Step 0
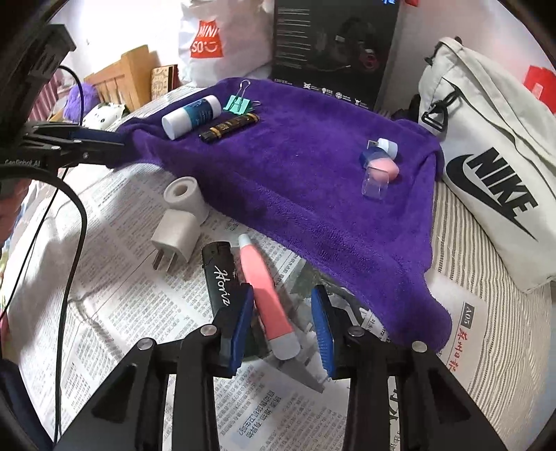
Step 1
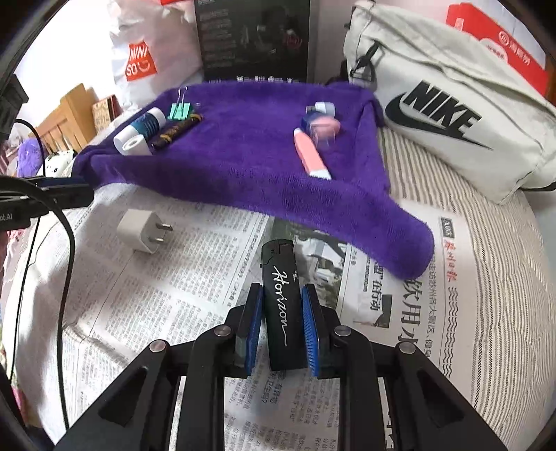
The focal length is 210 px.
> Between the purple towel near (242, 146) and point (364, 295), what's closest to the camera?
Point (364, 295)
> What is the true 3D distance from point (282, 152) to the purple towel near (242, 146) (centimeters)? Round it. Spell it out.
Four centimetres
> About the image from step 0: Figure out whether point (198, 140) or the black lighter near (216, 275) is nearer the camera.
The black lighter near (216, 275)
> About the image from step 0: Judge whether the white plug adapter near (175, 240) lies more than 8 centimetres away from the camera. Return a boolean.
True
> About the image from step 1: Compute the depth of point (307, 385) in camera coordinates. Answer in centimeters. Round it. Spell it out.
Nine centimetres
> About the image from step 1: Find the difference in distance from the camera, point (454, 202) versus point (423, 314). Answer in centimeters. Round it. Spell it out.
Six centimetres
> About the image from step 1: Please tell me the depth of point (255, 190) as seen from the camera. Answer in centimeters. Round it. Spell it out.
Fourteen centimetres
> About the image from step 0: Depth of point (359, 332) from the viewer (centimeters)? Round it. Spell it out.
Eight centimetres
